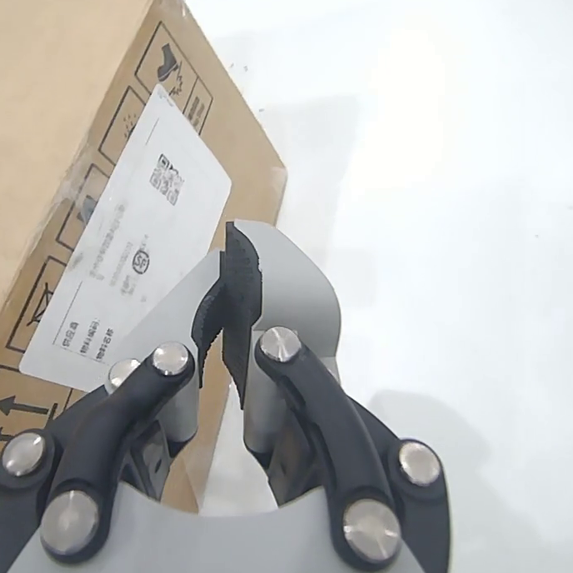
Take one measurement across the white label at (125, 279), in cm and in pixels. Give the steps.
Real size ≈ 12.3 cm
Edges: (73, 386), (198, 135)
Size in pixels = sqrt((198 - 73)^2 + (386 - 135)^2) = 280 px
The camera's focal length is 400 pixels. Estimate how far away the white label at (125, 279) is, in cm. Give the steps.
Distance from the camera = focal length * real size / size in pixels = 400 * 12.3 / 280 = 17.6 cm
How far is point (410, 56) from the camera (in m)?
0.29
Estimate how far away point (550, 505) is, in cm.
15.3
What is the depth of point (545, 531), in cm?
15.0
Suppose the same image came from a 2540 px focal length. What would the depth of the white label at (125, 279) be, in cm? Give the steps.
Distance from the camera = focal length * real size / size in pixels = 2540 * 12.3 / 280 = 111.6 cm
